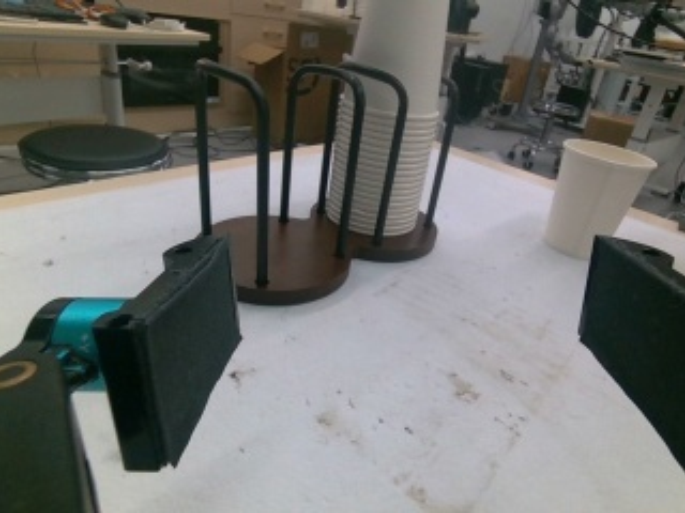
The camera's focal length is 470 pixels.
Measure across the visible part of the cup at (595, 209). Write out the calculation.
Physical size ≈ 10.9 cm
Edge pixels: (584, 257), (612, 145)
Size in the image = √((612 - 584)² + (257 - 145)²) = 115 px
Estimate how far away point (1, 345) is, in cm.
22.2
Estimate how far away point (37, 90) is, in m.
1.621
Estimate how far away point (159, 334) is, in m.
0.070
